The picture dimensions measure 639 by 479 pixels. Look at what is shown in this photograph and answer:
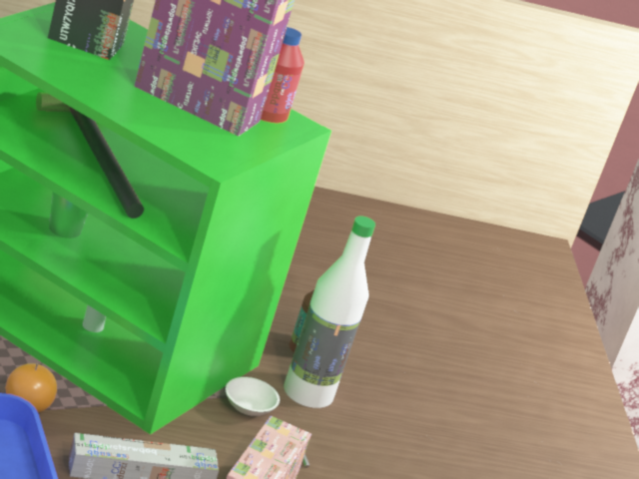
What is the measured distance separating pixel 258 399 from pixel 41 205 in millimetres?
425

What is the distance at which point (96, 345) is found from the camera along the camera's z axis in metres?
2.580

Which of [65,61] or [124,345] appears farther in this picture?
[124,345]

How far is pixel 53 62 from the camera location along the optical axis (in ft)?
7.947

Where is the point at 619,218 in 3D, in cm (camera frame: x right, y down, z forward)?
(57.7, -4.1, 344.3)

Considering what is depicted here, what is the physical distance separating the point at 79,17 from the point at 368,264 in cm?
78.1

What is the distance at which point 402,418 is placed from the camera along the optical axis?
265.9 centimetres

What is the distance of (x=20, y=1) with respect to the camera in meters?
2.988

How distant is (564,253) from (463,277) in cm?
26.6

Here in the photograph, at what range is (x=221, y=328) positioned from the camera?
97.99 inches

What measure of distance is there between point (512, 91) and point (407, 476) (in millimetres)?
863

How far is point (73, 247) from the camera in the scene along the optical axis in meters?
2.537

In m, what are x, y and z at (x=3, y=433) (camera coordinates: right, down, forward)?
(-0.419, 0.257, 2.373)

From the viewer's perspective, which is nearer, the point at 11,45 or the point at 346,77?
the point at 11,45

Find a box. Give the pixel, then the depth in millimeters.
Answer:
(138, 459), 2345 millimeters

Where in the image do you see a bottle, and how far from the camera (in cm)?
(330, 323), 254.7 cm

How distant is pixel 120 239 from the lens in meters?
2.592

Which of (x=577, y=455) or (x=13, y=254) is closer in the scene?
(x=13, y=254)

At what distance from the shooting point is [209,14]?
233.5 centimetres
